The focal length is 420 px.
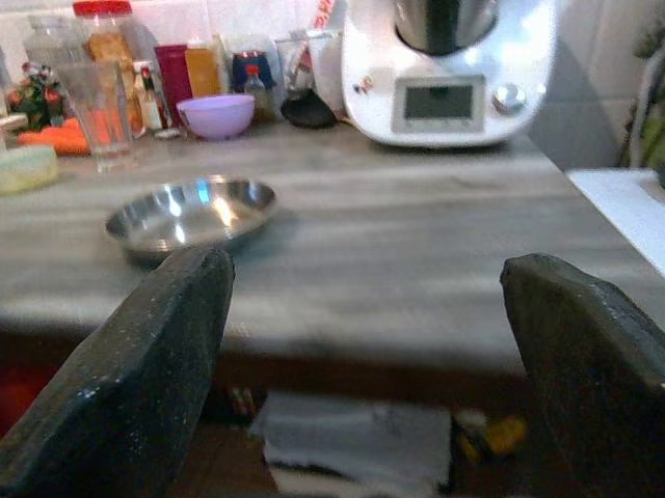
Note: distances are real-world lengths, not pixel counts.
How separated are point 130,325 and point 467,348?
0.214 metres

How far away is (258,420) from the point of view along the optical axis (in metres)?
0.767

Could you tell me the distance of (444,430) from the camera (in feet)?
2.366

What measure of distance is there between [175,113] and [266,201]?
1.878 ft

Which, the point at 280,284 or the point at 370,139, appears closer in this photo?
the point at 280,284

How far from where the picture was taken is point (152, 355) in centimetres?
6.2

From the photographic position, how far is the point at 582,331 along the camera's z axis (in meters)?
0.071

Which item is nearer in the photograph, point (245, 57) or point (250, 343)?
point (250, 343)

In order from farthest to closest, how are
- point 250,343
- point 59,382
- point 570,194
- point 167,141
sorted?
1. point 167,141
2. point 570,194
3. point 250,343
4. point 59,382

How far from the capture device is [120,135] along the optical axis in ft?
2.008

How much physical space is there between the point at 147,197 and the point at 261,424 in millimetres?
512

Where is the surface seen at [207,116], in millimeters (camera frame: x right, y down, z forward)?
(-213, -215, 716)

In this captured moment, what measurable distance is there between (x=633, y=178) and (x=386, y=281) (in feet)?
1.188

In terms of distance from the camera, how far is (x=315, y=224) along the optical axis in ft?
1.325

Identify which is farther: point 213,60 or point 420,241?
point 213,60

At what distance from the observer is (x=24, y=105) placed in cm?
80.4

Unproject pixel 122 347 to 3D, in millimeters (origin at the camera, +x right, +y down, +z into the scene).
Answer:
(-31, 15, 61)

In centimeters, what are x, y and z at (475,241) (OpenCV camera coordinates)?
(12.1, -0.1, 35.5)

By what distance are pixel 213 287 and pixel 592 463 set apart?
0.075m

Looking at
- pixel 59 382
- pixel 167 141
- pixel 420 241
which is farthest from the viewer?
pixel 167 141

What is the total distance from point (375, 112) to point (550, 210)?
0.287m

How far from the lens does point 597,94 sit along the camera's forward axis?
80.4cm

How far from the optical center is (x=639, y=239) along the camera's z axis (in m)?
0.349
